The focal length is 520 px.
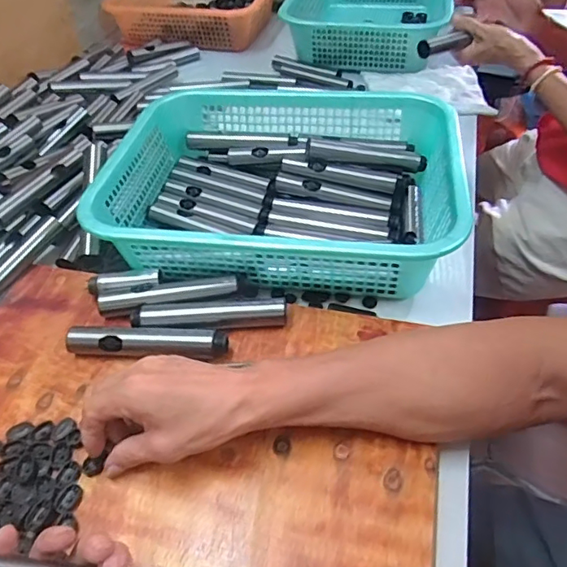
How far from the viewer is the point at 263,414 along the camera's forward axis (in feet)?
1.293

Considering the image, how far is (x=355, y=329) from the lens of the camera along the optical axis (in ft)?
1.657

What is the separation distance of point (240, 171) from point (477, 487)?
45.2 centimetres

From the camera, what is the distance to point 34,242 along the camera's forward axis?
58.6 centimetres

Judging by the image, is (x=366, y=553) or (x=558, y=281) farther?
(x=558, y=281)

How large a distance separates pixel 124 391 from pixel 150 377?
0.068ft

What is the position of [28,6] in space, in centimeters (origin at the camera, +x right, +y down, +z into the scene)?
(-43.3, -47.1, 83.8)

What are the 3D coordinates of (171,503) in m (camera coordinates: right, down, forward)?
(-0.086, 0.166, 0.407)

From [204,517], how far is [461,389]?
8.44 inches

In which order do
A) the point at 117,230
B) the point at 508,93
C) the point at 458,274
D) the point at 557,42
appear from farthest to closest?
the point at 508,93 > the point at 557,42 > the point at 458,274 > the point at 117,230

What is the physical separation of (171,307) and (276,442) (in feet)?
0.553

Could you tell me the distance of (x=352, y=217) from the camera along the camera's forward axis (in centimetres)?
60.0

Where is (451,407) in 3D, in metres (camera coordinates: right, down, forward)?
(0.125, 0.091, 0.397)

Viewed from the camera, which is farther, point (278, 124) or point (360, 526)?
point (278, 124)

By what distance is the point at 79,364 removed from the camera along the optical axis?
0.494 metres

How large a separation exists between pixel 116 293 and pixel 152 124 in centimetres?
24.7

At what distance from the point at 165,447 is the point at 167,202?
0.334 metres

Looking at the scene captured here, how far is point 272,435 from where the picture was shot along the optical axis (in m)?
0.434

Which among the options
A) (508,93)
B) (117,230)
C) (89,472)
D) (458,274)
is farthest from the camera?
(508,93)

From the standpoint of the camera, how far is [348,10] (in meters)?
1.125

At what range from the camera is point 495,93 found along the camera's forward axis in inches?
39.08

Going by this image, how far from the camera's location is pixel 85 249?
58.0 centimetres

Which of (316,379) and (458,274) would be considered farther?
(458,274)
